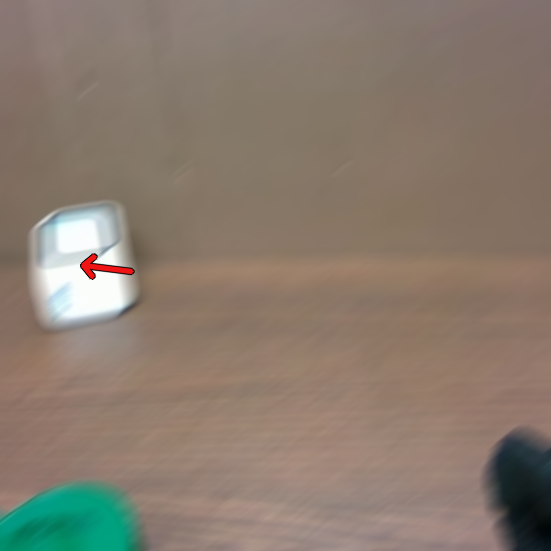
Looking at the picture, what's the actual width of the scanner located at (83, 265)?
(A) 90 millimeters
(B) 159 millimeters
(A)
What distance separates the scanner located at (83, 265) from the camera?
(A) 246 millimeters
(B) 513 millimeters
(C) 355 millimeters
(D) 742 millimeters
(B)
